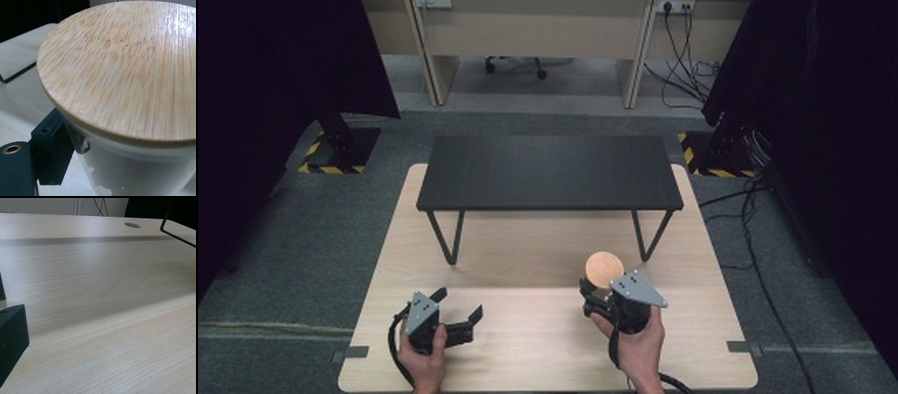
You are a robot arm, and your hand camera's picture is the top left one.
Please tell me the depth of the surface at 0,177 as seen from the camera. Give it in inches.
2.2 in
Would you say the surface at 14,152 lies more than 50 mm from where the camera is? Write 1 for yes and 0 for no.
1
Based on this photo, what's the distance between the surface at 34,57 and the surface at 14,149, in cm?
50.6 cm
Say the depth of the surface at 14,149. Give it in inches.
2.8 in
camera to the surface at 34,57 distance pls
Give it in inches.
21.1 in
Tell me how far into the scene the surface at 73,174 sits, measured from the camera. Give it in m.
0.257 m
